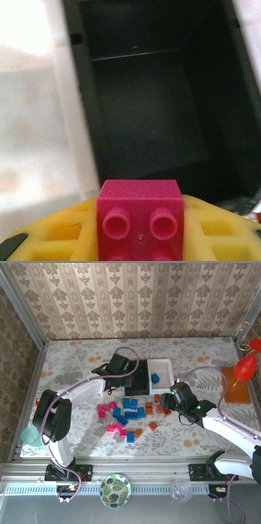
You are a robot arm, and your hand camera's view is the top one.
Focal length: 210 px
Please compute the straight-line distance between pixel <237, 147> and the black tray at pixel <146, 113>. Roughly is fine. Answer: 0.09 metres
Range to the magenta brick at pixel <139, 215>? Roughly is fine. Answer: 0.07 metres
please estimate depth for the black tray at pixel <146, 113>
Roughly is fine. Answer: 0.20 metres
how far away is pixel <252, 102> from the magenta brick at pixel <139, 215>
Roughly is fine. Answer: 0.12 metres
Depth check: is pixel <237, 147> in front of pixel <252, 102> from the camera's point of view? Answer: No
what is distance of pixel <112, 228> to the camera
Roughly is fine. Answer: 0.07 metres
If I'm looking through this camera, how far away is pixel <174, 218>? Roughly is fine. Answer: 0.07 metres
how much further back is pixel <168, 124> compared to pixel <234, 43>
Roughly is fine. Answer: 0.06 metres
